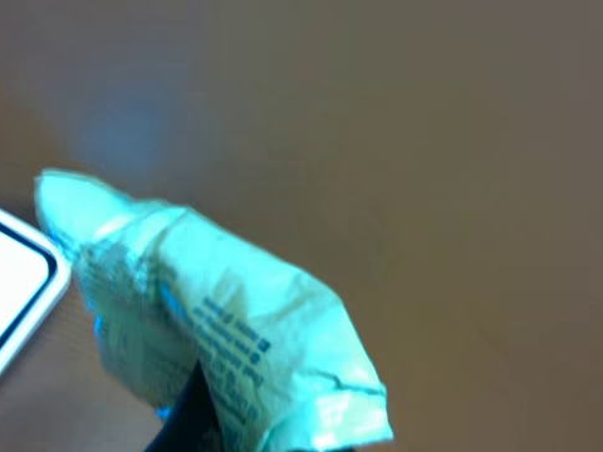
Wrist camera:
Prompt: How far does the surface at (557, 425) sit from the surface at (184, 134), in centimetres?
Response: Approx. 40 cm.

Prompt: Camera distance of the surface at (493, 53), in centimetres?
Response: Approx. 18 cm.

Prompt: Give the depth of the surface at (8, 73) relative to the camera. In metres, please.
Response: Approx. 0.25 m.

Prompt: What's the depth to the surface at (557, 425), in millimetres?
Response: Approx. 379 mm.

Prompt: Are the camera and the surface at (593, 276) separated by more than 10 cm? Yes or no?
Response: Yes.

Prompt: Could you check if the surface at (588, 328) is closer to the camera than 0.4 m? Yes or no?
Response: Yes.

